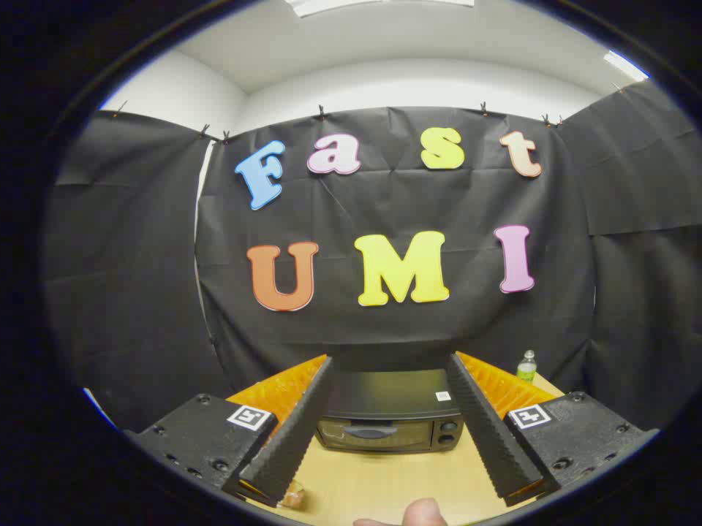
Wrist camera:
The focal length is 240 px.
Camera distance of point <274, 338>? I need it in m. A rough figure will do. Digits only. 0.89
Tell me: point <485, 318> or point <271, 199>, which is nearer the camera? point <485, 318>
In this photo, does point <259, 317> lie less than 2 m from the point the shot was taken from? Yes.
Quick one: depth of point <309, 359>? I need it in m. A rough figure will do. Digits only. 0.87
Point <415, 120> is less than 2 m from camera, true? Yes.
